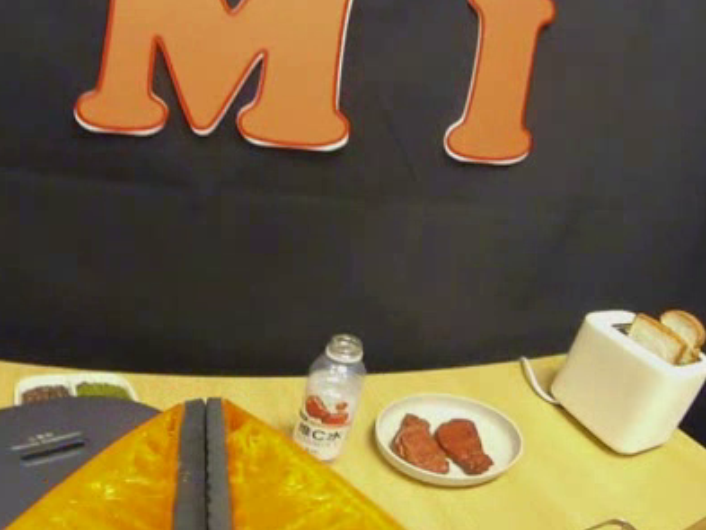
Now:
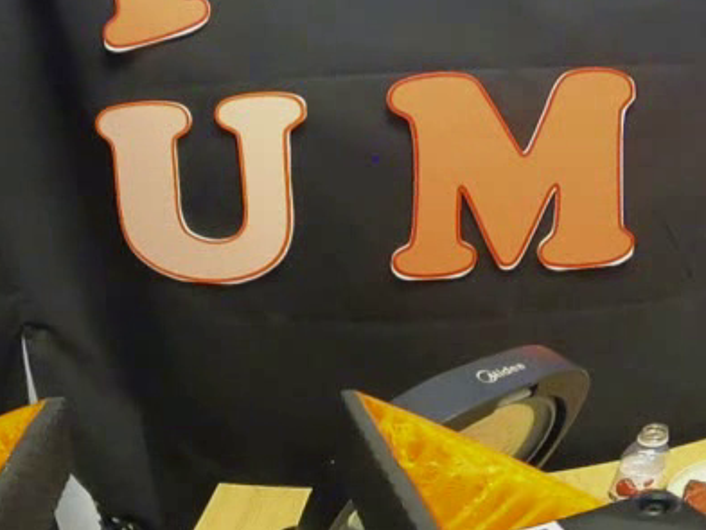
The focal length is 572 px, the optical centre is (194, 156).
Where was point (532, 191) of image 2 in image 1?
[236, 53]
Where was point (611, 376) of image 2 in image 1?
[310, 275]
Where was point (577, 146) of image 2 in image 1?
[294, 15]
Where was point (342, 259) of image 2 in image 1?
[27, 102]
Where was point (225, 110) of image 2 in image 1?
out of view
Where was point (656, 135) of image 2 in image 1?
[390, 22]
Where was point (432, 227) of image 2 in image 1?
[121, 75]
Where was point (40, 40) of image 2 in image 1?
out of view
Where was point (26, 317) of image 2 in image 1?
out of view
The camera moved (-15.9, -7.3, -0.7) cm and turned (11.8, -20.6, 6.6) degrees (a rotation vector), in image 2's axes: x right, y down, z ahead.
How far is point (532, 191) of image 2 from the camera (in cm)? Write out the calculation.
In image 1: (236, 53)
Lens distortion: too large to triangulate
Depth by eye: about 67.2 cm
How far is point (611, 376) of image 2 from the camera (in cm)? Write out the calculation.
In image 1: (310, 275)
Lens distortion: too large to triangulate
Depth by eye: about 63.1 cm
